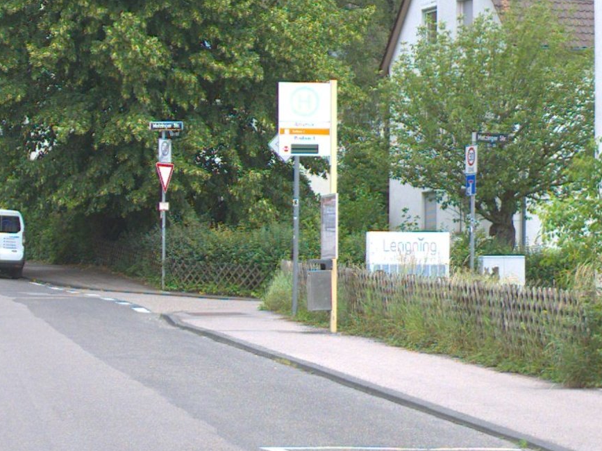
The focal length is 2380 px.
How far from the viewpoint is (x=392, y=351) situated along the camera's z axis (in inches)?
1137

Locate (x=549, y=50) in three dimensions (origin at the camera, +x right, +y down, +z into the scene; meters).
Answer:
(6.15, -4.29, 59.00)

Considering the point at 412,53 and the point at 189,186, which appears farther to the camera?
the point at 412,53

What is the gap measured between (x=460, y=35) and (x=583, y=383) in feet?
131

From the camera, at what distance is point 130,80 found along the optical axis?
61.3m

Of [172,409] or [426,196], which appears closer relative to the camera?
[172,409]

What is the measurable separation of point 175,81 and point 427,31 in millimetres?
14973

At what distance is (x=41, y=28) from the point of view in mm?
61981

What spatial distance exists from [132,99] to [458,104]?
8326 millimetres

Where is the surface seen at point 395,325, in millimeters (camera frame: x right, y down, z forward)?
(1264, 1327, 31902)

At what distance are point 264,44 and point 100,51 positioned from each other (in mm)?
4389

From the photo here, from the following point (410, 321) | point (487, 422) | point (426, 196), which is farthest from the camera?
point (426, 196)

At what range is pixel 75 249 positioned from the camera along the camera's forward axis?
6770 centimetres

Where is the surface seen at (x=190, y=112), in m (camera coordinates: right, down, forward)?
(-2.81, -2.87, 60.53)

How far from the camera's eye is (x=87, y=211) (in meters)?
62.9

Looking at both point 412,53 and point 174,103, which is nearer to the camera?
point 174,103

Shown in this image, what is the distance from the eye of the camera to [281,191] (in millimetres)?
60858

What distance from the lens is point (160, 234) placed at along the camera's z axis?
62297 mm

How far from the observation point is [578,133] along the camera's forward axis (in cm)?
5915

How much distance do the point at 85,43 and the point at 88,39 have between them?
138 mm

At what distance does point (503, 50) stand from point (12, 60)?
41.4 feet

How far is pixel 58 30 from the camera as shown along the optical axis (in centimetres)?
6200

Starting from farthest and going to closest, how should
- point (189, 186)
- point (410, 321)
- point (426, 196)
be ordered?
point (426, 196), point (189, 186), point (410, 321)
